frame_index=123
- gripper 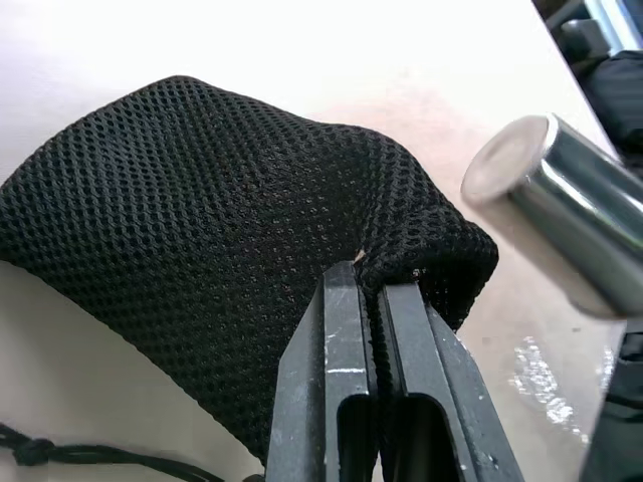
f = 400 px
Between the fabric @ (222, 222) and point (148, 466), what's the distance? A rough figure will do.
Roughly 8 cm.
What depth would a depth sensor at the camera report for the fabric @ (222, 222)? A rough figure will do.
Roughly 11 cm.
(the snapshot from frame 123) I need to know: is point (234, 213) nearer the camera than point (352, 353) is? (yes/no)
No.
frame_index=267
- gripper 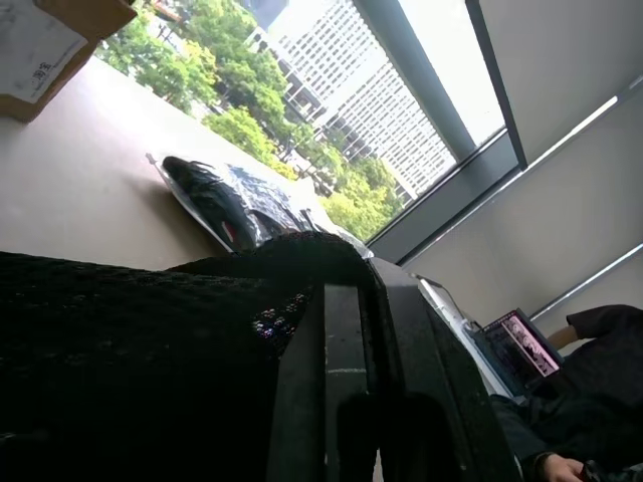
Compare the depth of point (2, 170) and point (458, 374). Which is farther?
Point (2, 170).
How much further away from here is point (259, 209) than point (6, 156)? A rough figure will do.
Roughly 16 cm.
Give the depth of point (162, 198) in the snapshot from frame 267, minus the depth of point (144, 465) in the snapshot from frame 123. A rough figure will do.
24 cm.
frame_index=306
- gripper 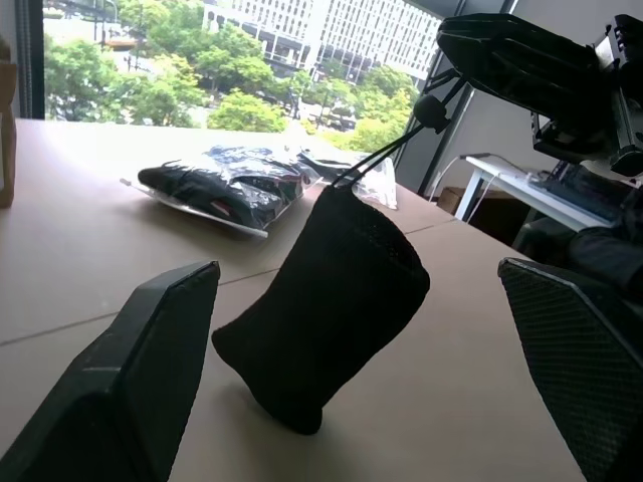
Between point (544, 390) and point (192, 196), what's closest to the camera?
Point (544, 390).
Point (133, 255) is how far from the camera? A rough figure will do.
Roughly 32 cm.
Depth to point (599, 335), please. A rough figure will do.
Roughly 7 cm.
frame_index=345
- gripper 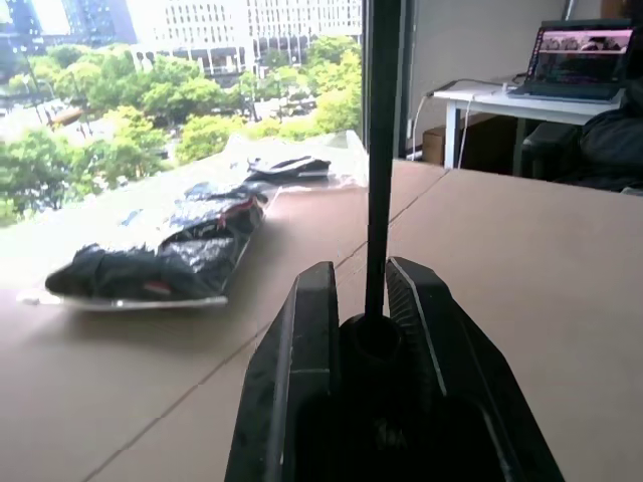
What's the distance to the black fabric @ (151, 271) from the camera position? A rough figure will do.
Roughly 28 cm.
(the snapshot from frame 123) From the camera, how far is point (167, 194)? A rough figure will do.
Roughly 12 cm.
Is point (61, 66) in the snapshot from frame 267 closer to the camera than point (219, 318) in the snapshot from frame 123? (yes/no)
No.
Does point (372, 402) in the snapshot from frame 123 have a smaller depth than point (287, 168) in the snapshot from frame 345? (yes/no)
Yes.
